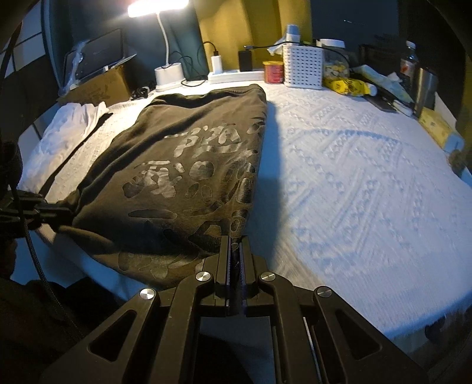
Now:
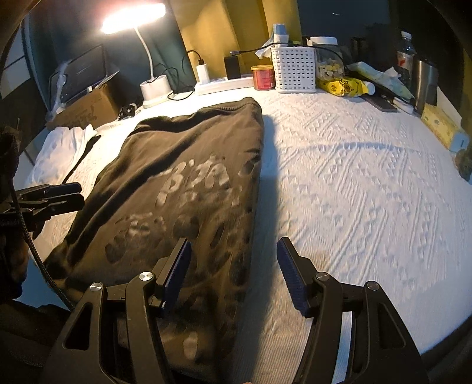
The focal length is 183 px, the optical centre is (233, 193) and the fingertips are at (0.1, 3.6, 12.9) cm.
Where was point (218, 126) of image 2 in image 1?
[228, 104]
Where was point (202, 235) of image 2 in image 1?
[216, 174]
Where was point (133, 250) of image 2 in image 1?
[151, 186]
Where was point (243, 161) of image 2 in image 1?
[250, 123]
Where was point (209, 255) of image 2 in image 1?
[222, 188]
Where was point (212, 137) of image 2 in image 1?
[222, 111]
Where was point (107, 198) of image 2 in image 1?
[125, 151]
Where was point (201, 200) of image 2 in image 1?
[215, 151]
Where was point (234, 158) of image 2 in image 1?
[242, 124]
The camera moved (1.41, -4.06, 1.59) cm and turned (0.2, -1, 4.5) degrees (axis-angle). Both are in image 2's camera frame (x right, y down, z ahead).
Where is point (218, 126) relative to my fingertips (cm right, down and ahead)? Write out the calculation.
Same point in image 1: (228, 104)
Lens distortion: too large to triangulate
Depth by eye ≈ 25.7 cm
Right of the camera ≈ -2.2 cm
Down from the camera ≈ -9.9 cm
Offset = (right, down, depth) − fingertips = (-2.2, -9.9, 25.7) − (0.1, 3.6, 12.9) = (-2.3, -13.5, 12.8) cm
Between the fingers? no
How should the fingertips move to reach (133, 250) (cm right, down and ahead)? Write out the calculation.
Same point in image 1: (151, 186)
Lens distortion: too large to triangulate
Depth by eye ≈ 13.2 cm
Right of the camera ≈ -8.5 cm
Down from the camera ≈ 4.8 cm
Offset = (right, down, depth) − fingertips = (-8.5, 4.8, 13.2) − (0.1, 3.6, 12.9) = (-8.6, 1.2, 0.3) cm
Between the fingers? no
